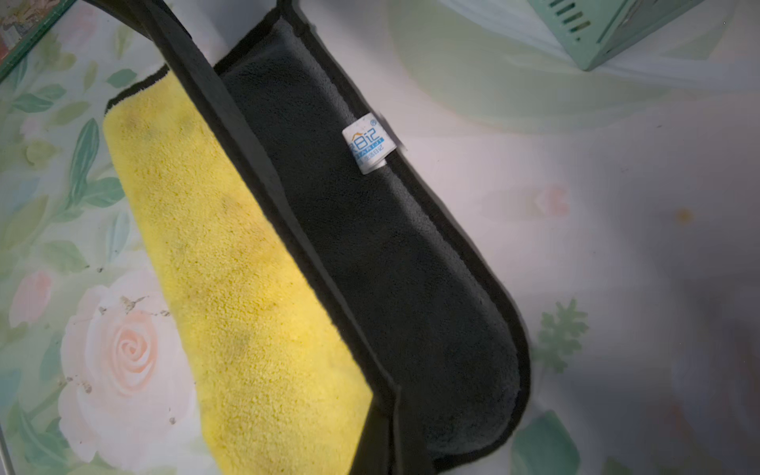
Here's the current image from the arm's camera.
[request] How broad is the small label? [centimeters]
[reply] 2.4
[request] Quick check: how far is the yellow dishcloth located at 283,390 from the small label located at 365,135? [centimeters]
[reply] 14.4
